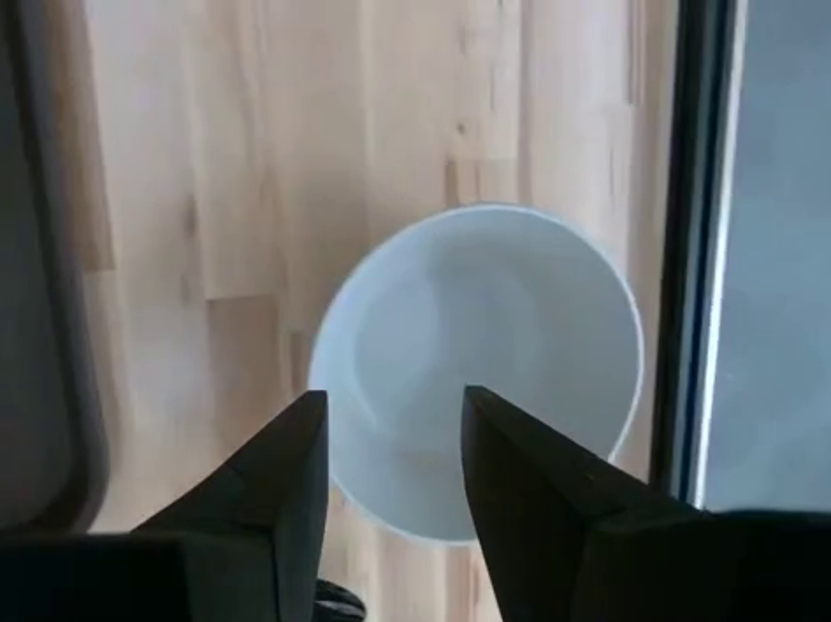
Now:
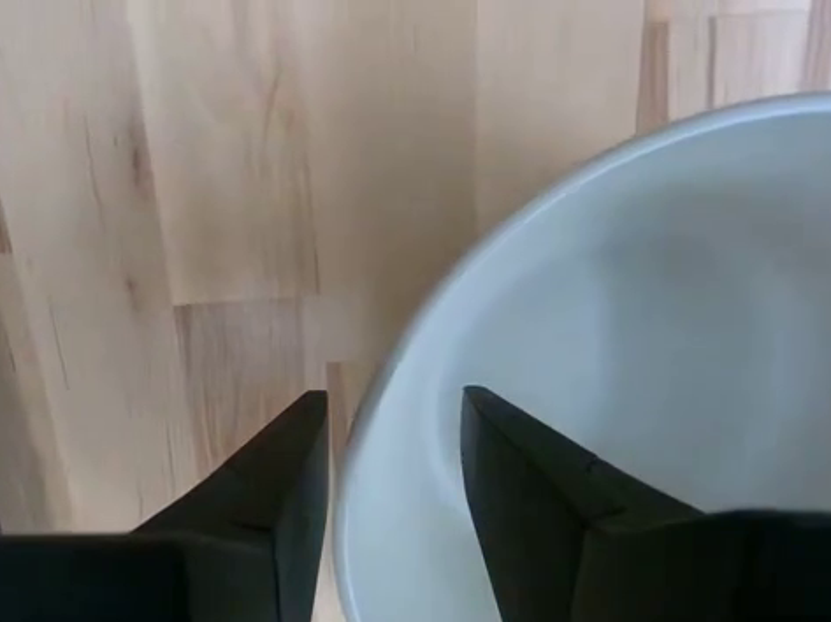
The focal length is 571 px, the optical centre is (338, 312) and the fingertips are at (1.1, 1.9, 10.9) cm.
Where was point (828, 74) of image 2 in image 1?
[530, 192]
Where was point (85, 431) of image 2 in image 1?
[147, 377]
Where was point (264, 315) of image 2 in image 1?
[255, 304]
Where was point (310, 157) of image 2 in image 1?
[283, 219]
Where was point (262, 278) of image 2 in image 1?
[254, 283]
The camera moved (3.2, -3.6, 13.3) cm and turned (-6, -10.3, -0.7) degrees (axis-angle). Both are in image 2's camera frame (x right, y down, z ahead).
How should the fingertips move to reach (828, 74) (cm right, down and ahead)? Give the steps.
Same point in image 1: (530, 192)
Lens distortion: small
With the camera's turn undone = (530, 192) rotated by (6, 10.3, 0.7) degrees = (663, 118)
Parallax in x = 663 − 828 = -165 px
Pixels from centre = 663 − 338 = 325 px
Depth = (focal length × move right − pixels from centre × move ahead) ÷ parallax = (571 × 3.2 − 325 × 13.3) ÷ (-165) = (1827.2 − 4322.5) ÷ (-165) = -2495.3 ÷ (-165) = 15.1 cm
Right of the camera ≈ 13.1 cm
Down from the camera ≈ -6.4 cm
From the fingertips = (right, down, depth) − fingertips = (13.1, -6.4, 15.1) − (1.1, 1.9, 10.9) = (12.0, -8.3, 4.2) cm
If I closed now, would that point be between the fingertips? no
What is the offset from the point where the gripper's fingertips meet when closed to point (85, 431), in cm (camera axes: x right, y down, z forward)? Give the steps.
Same point in image 1: (147, 377)
Lens distortion: small
With the camera's turn undone = (147, 377) rotated by (6, 10.3, 0.7) degrees = (256, 314)
Parallax in x = 256 − 85 = 171 px
Pixels from centre = 256 − 338 = -82 px
Depth = (focal length × move right − pixels from centre × move ahead) ÷ parallax = (571 × 3.2 − (-82) × 13.3) ÷ 171 = (1827.2 − (-1090.6)) ÷ 171 = 2917.8 ÷ 171 = 17.1 cm
Right of the camera = (x − centre x) × depth ÷ focal length = (85 − 338) × 17.1 ÷ 571 = -7.6 cm
Down from the camera = (y − centre y) × depth ÷ focal length = (431 − 312) × 17.1 ÷ 571 = 3.6 cm
From the fingertips = (right, down, depth) − fingertips = (-7.6, 3.6, 17.1) − (1.1, 1.9, 10.9) = (-8.7, 1.7, 6.2) cm
If I closed now, would that point be between the fingertips? no
